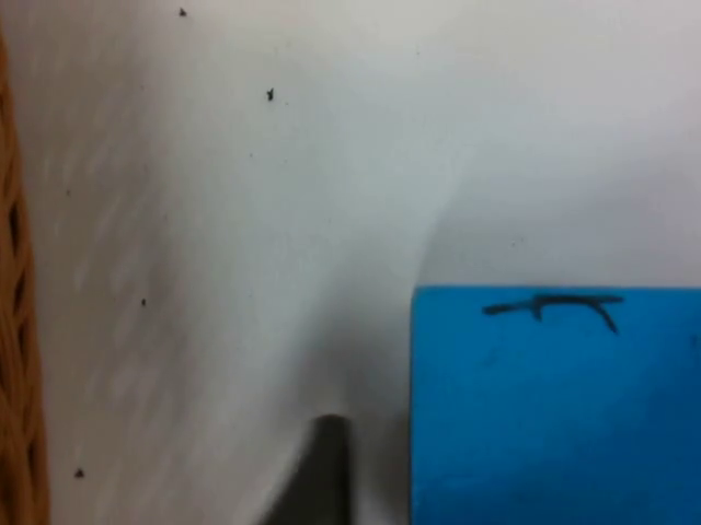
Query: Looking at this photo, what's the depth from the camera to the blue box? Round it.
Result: about 9 centimeters
